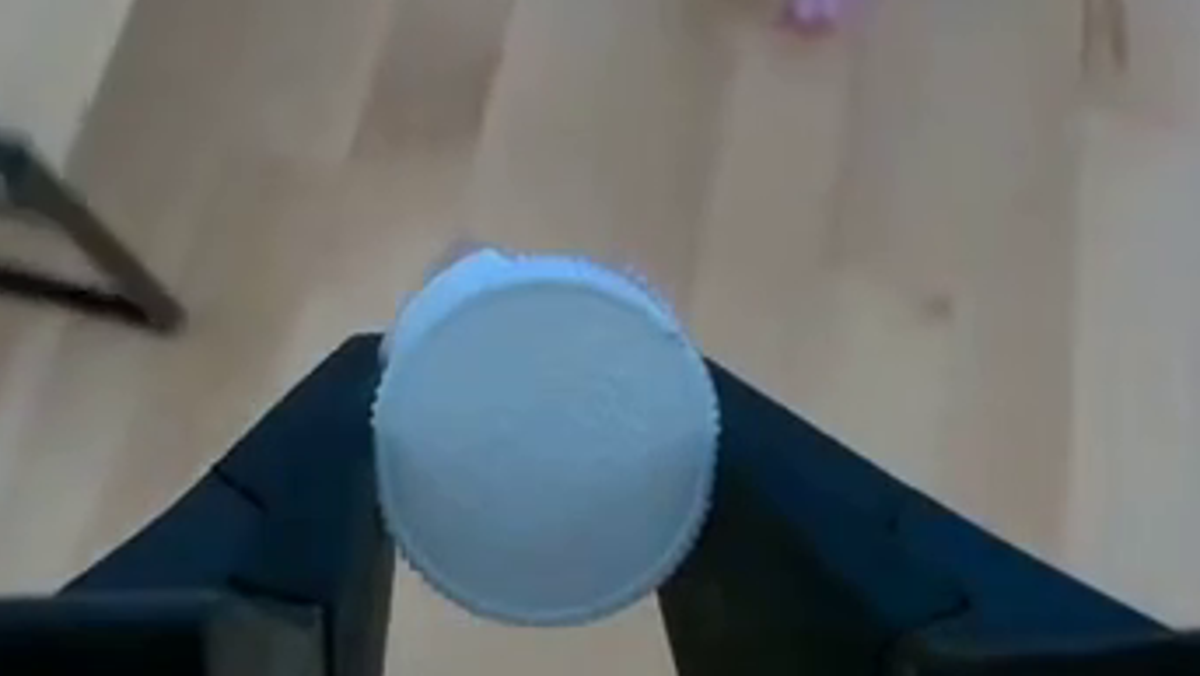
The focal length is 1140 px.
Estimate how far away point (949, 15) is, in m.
0.474
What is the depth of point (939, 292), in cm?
42.5
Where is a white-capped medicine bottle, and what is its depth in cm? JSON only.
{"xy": [544, 436], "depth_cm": 8.6}
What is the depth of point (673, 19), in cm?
46.9
